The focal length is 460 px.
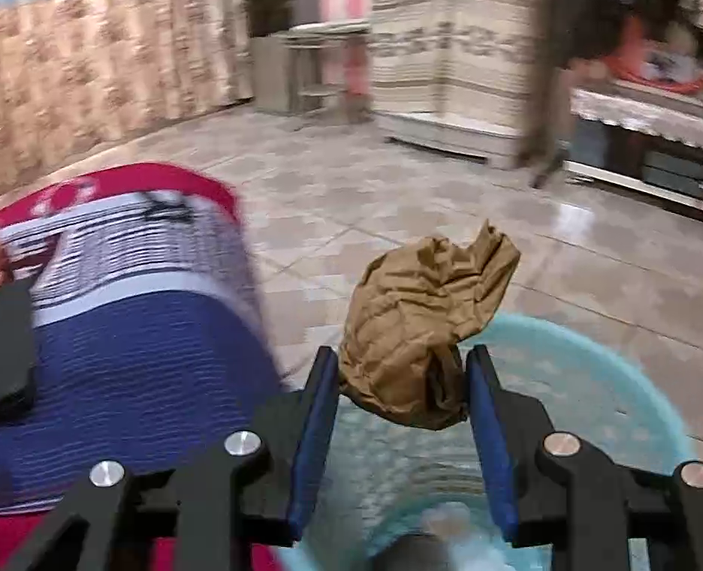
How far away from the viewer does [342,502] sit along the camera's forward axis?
33.0 centimetres

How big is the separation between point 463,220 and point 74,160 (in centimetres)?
215.5

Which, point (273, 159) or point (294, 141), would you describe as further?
point (294, 141)

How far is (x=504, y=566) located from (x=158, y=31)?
286.6cm

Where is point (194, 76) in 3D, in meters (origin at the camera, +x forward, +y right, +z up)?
(2.560, -1.012, 1.263)

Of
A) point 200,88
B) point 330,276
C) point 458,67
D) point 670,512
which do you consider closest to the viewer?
point 670,512

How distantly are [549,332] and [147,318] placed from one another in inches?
11.57

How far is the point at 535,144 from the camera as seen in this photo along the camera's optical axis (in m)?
1.873

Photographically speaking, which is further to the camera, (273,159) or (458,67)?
(273,159)

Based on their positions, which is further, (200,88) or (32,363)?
(200,88)

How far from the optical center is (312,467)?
0.268 feet

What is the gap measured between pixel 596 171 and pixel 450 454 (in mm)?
1626

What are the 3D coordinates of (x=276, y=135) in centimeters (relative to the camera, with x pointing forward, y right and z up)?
(233.9, -40.6, 78.3)

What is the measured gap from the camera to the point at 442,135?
6.235 feet

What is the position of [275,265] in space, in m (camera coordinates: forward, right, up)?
(1.307, -0.217, 0.053)

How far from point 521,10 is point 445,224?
884mm

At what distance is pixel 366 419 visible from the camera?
329mm

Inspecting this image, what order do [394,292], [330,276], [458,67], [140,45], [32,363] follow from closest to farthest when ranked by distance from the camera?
[394,292], [32,363], [330,276], [458,67], [140,45]

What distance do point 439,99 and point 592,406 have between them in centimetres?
176.9

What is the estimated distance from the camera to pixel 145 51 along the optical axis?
2.265 metres

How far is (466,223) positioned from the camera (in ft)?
4.800

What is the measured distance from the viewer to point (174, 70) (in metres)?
2.449

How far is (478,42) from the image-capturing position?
5.201ft
